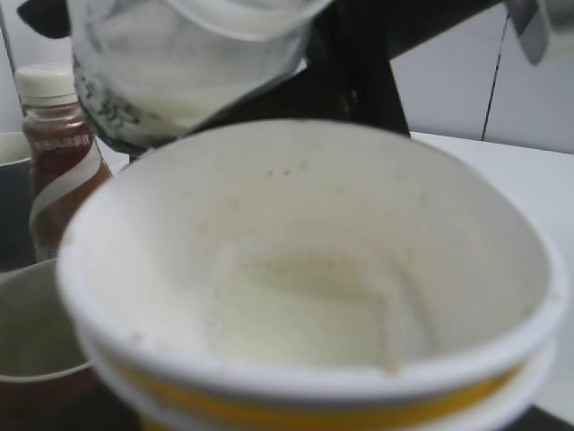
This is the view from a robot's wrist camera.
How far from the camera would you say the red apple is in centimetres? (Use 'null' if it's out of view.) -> null
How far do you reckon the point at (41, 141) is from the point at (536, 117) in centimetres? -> 61.4 centimeters
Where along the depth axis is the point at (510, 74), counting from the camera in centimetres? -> 61.0 centimeters
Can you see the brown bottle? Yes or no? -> yes
